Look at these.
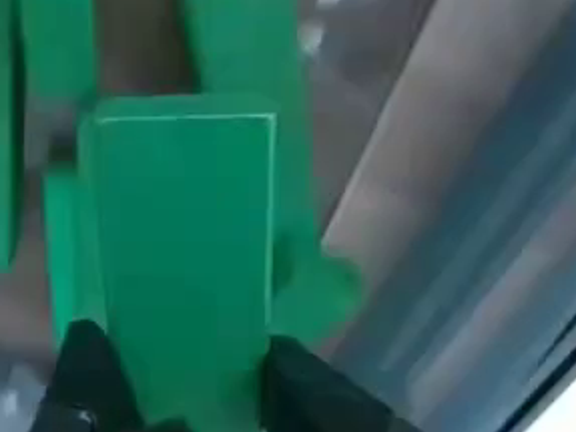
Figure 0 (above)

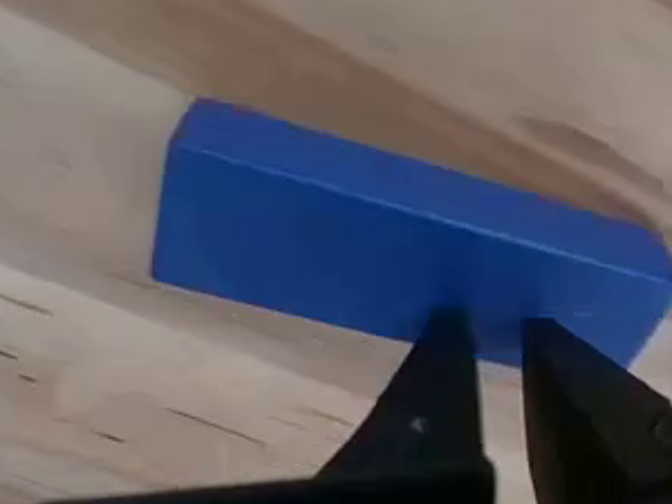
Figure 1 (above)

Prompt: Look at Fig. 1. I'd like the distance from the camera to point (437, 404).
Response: approx. 7.7 cm

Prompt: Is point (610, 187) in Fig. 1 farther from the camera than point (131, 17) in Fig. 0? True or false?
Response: false

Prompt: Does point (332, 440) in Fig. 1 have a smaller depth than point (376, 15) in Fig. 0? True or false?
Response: true

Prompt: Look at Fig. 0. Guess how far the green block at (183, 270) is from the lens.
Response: approx. 9.1 cm

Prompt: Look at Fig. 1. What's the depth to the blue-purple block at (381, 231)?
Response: approx. 9.9 cm

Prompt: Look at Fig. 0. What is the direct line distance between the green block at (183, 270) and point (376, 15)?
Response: approx. 10.8 cm

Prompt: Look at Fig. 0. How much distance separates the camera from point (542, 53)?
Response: approx. 18.8 cm

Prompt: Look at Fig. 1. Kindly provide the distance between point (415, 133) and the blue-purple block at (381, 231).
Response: approx. 1.7 cm

